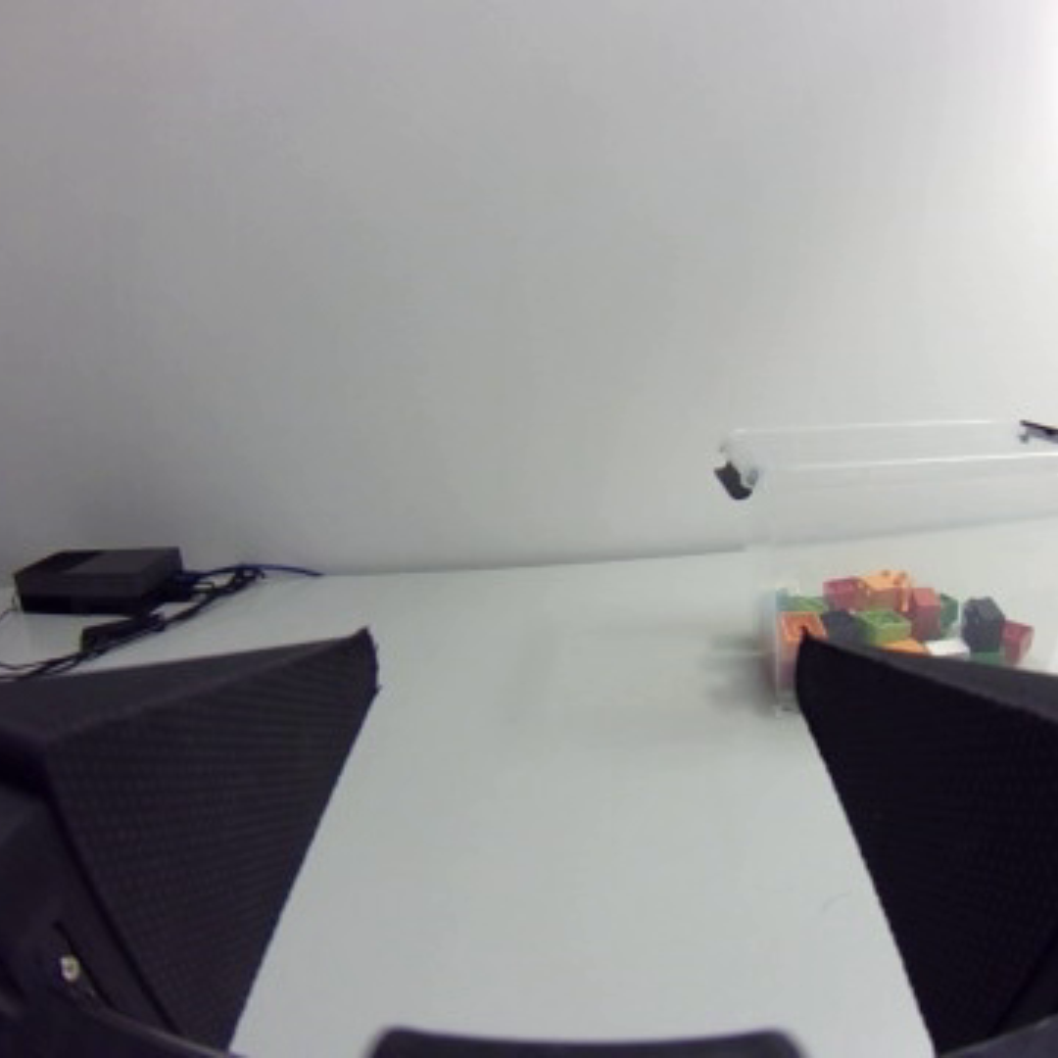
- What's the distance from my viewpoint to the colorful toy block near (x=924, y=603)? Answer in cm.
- From the lens, the colorful toy block near (x=924, y=603) is about 40.4 cm away.
